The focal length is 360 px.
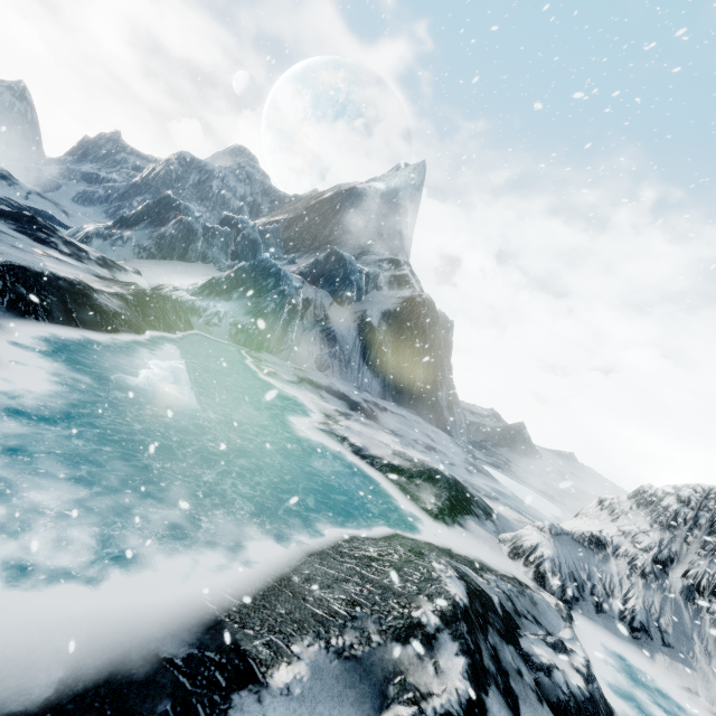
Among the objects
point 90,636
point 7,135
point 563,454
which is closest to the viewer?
point 90,636

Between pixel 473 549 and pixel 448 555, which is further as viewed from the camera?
pixel 473 549

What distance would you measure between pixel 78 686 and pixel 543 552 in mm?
9833

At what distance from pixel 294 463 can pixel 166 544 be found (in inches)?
181

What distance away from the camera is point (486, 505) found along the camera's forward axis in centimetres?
1222

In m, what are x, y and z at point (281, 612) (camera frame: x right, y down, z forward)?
(-0.84, 2.78, 3.91)

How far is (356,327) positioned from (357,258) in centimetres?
1402

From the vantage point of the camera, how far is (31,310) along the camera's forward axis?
9.06 m

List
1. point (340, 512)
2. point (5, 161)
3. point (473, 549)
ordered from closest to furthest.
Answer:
point (340, 512)
point (473, 549)
point (5, 161)

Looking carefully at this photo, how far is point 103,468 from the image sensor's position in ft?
17.9

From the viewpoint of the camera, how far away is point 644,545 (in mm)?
10094

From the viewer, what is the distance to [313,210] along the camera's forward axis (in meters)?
47.3

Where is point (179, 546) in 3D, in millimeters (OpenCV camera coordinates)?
(-2340, 2472, 4695)

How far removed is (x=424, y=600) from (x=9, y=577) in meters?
4.35

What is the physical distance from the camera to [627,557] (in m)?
9.95

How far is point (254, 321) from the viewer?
22.4 m

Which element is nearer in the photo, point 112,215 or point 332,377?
point 332,377

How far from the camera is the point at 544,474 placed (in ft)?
110

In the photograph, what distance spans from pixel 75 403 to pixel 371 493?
6987 mm

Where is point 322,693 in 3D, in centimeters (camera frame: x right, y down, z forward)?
(-31, 296, 316)

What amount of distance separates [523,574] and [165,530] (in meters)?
8.38

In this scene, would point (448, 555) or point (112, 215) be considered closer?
point (448, 555)

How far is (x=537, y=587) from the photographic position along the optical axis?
8.43 m
